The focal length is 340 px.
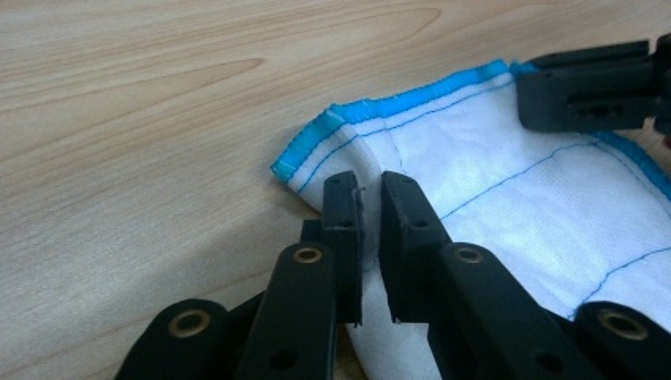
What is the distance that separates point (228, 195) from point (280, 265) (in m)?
0.05

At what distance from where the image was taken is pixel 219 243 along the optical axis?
0.333ft

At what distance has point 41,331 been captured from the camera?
8.3cm

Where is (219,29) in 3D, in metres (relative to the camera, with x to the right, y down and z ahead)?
(-0.045, -0.063, 0.133)

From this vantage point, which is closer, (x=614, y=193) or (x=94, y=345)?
(x=94, y=345)

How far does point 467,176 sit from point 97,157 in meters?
0.12

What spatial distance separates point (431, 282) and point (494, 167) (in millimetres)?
68

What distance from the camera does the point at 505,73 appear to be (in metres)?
0.14

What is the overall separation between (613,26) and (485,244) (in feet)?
0.65

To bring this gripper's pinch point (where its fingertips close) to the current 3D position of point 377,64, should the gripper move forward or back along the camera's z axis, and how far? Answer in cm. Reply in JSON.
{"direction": "forward", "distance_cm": 3.3}

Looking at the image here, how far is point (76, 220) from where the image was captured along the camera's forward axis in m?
0.09

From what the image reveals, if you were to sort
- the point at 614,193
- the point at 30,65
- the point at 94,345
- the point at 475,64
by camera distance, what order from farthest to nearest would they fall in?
the point at 475,64 → the point at 614,193 → the point at 30,65 → the point at 94,345

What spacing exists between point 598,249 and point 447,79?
0.268 feet

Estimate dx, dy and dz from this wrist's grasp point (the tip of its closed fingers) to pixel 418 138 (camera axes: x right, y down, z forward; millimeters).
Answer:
(19, -25, 5)

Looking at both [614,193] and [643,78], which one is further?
[614,193]

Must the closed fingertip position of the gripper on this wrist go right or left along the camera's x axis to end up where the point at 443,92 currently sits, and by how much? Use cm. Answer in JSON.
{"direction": "right", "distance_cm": 3.2}

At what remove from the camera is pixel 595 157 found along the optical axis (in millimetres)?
146

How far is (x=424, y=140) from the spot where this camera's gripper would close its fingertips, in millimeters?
33

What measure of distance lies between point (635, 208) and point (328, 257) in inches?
5.41

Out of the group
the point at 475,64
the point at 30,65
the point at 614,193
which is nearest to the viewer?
the point at 30,65

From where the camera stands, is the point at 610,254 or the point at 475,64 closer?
the point at 610,254

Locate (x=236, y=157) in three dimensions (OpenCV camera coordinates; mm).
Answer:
(-33, -11, 114)

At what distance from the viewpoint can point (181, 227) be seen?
10.1 cm

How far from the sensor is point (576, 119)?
0.12m

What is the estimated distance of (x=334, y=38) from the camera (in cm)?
14.6

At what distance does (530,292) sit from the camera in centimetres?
10.0

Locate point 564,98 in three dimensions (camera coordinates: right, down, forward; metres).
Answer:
(0.076, -0.030, 0.113)
